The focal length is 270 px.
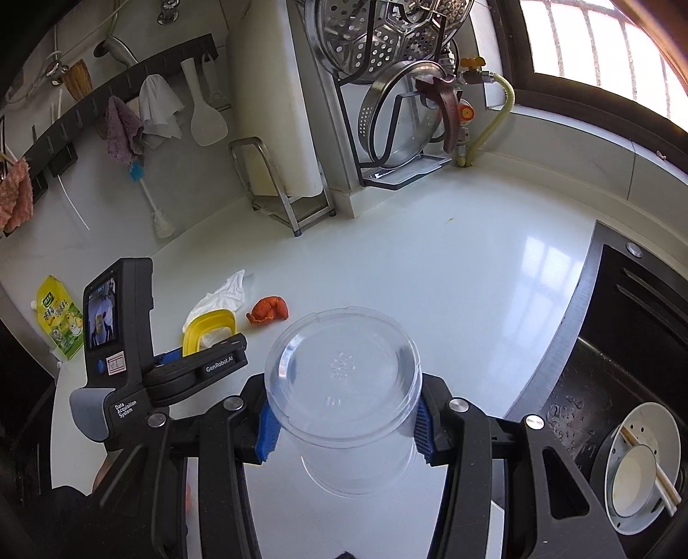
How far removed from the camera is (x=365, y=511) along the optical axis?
0.436 feet

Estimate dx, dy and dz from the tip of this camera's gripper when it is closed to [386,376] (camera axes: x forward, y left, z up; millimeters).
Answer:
(-47, -12, 9)

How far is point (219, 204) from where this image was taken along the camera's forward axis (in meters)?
0.510

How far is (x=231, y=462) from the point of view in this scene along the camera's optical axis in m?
0.053

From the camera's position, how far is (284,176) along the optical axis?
32.8 centimetres

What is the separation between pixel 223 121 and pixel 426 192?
0.402 m

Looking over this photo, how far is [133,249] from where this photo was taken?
424 millimetres

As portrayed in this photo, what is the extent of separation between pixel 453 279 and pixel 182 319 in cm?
35.9

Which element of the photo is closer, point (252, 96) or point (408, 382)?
point (408, 382)

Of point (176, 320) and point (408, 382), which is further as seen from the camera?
point (176, 320)

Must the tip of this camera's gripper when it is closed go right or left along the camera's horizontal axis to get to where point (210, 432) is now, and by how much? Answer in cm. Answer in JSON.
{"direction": "left", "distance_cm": 4.1}

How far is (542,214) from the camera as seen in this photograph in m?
0.316

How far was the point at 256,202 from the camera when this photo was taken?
516 mm

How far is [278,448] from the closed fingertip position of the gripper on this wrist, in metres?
0.115

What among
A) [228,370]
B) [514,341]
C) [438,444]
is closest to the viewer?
[438,444]

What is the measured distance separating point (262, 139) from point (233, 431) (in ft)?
1.207

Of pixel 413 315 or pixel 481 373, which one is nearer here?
pixel 481 373

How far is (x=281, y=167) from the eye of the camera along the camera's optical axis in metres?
0.320

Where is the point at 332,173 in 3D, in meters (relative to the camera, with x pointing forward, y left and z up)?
(0.392, 0.022, 0.192)

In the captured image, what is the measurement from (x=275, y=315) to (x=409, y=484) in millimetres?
209

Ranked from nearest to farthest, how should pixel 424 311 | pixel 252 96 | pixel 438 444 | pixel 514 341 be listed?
pixel 438 444 → pixel 514 341 → pixel 424 311 → pixel 252 96

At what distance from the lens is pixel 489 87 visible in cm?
35.1

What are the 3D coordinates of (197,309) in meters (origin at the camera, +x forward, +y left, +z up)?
(0.295, 0.187, -0.021)

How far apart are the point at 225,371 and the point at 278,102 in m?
0.304

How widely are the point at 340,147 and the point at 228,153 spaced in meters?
0.279

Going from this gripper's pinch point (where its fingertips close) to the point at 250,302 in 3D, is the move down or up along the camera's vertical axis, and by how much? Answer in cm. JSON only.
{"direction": "up", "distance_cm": 2.5}

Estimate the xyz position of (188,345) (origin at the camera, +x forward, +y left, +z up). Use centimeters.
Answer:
(25.5, 17.7, -5.9)
